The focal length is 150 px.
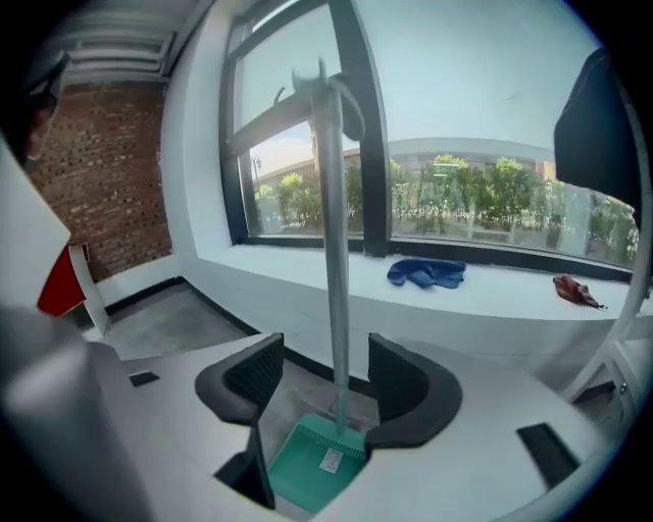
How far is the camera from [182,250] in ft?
3.440

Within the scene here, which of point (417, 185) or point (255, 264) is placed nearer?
point (417, 185)

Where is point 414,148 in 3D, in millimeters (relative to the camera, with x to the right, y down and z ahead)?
(315, -376, 427)

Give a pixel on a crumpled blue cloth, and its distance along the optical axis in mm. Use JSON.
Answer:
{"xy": [427, 271], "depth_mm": 353}

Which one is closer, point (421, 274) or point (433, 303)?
point (433, 303)

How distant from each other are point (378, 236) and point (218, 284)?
2.640ft

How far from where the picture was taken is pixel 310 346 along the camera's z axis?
1.501 feet

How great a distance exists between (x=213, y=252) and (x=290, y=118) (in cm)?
88.7

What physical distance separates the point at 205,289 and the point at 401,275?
3.854 ft

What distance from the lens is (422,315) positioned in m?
0.259

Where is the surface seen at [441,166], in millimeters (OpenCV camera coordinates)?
(398, -305, 406)

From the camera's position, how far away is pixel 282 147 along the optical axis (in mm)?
692

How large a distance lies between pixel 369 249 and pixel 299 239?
0.336 meters

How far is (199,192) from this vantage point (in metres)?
0.773

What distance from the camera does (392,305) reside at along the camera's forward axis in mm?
290

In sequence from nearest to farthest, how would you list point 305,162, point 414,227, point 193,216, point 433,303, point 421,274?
1. point 433,303
2. point 421,274
3. point 414,227
4. point 305,162
5. point 193,216

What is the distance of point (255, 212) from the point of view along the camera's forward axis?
944 mm

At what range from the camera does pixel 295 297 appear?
1.369 ft
